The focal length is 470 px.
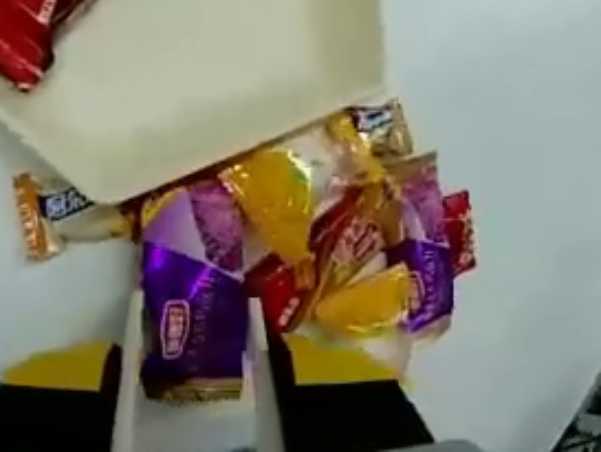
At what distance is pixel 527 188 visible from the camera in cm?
29.1

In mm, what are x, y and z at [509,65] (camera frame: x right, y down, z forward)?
(151, -102, 289)

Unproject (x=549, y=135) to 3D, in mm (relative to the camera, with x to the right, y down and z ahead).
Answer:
(195, -58, 317)

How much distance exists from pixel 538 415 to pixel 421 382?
0.170 meters

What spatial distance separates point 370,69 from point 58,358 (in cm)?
14.7

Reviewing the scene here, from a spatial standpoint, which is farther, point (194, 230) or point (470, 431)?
point (470, 431)

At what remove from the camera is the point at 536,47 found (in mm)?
318

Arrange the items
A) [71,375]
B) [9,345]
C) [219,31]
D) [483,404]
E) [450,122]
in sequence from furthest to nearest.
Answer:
[483,404], [450,122], [219,31], [9,345], [71,375]

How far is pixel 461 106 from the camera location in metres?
0.251

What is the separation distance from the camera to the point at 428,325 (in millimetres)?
217

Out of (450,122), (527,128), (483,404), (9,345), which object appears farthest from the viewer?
(527,128)

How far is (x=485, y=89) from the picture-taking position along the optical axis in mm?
267

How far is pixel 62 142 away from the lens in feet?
0.429

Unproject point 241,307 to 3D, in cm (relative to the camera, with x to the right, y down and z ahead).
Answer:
(-1.9, 2.7, 15.1)

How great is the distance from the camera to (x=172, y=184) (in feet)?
0.475

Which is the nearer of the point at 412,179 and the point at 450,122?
the point at 412,179

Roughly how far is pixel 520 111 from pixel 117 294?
0.277m

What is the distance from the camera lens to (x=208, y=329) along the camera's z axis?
0.146m

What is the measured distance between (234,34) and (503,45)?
8.40 inches

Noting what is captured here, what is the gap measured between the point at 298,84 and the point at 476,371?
198mm

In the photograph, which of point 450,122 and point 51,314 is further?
point 450,122

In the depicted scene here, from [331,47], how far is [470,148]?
4.53 inches

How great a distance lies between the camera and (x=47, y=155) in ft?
0.361
